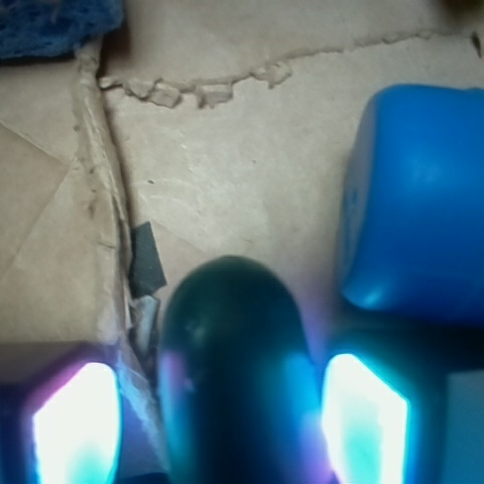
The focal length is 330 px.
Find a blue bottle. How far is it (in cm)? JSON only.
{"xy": [437, 244], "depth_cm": 4.2}
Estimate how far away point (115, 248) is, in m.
0.070
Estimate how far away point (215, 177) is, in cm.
7.0
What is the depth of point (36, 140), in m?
0.077
